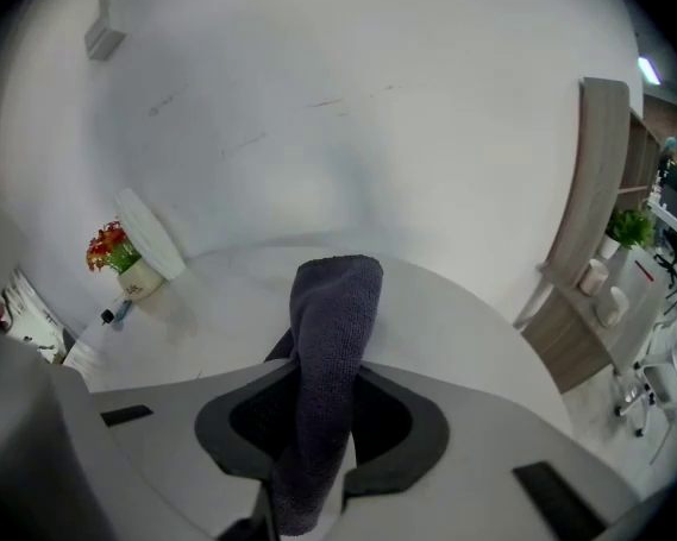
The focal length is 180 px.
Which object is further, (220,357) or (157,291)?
(157,291)

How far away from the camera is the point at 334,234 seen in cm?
35.0

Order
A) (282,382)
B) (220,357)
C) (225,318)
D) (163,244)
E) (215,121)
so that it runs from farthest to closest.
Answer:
(163,244)
(215,121)
(225,318)
(220,357)
(282,382)

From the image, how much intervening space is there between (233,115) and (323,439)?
391 millimetres

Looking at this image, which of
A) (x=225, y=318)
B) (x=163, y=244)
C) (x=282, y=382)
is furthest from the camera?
(x=163, y=244)

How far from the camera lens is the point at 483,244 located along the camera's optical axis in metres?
0.385

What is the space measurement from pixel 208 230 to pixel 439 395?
427 millimetres

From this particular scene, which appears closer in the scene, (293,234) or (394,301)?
(394,301)

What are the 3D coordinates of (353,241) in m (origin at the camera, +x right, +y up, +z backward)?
(0.031, 0.058, -0.362)

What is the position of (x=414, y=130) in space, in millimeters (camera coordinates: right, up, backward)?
(127, 227, -241)

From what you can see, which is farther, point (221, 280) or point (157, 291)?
point (157, 291)

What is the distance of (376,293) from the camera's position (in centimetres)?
10.9

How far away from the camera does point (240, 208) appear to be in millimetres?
302

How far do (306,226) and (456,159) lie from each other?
0.307m

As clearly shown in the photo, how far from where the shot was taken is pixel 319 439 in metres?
0.073

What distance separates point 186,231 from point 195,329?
10.53 inches

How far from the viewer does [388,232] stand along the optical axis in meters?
0.355

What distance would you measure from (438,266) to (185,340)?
50.0 cm

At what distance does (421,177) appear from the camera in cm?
29.1

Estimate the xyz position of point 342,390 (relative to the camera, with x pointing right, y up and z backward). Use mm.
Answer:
(3, -61, -81)

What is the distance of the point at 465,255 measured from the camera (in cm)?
40.0

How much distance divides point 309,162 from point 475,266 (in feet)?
1.540

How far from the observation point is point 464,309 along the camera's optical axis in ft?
0.411
